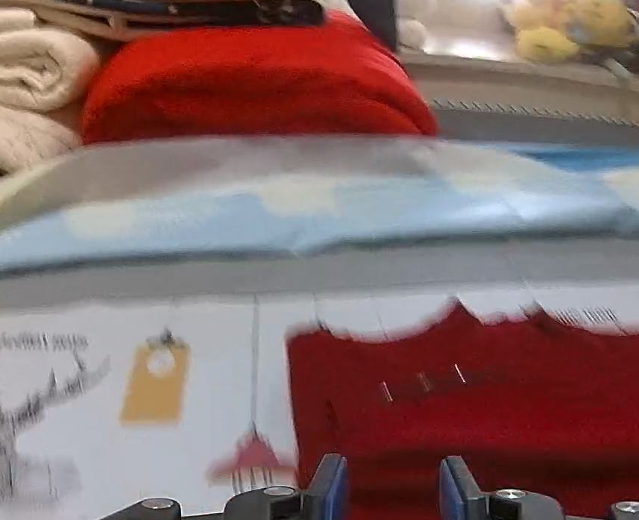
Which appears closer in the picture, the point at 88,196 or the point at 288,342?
the point at 288,342

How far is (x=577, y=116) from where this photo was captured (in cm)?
135.4

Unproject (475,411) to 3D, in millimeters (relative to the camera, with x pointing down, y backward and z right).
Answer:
(125, -437, 129)

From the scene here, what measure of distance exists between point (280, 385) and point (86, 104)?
0.580 m

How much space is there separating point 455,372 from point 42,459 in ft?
1.287

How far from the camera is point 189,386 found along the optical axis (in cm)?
51.7

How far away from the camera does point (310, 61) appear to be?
803 mm

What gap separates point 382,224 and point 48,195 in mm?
501

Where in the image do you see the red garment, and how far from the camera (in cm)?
[524,402], 44.8 cm

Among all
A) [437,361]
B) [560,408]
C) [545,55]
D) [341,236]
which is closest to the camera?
[560,408]

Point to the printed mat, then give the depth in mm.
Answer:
(38,387), 514 mm

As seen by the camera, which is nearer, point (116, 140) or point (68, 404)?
point (68, 404)

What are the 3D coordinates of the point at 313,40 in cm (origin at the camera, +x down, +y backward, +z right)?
(-35.6, -85.2, -1.8)

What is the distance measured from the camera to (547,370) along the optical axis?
1.650 feet

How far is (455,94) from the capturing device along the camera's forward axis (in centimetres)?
133.8

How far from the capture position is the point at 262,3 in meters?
0.855

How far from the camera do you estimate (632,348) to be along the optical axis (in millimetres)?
513

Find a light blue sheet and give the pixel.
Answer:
[336,215]

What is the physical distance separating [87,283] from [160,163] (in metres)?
0.229

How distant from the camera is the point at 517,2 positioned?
4.687 ft

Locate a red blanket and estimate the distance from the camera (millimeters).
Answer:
[256,79], 786 millimeters
